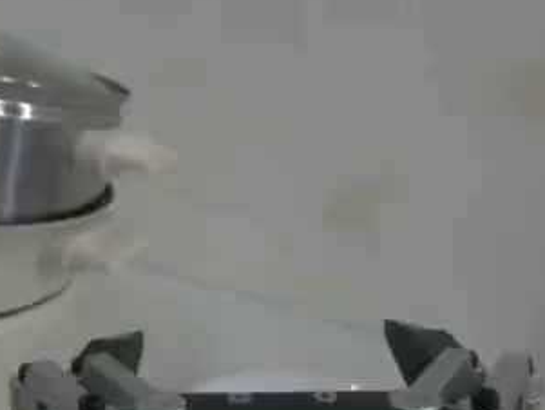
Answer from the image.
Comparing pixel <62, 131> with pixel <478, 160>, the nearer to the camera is pixel <62, 131>.
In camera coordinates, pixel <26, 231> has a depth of 12.0 in.
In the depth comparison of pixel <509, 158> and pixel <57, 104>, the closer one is pixel <57, 104>.
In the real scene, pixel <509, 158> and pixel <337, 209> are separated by 7.8 in, point to point.
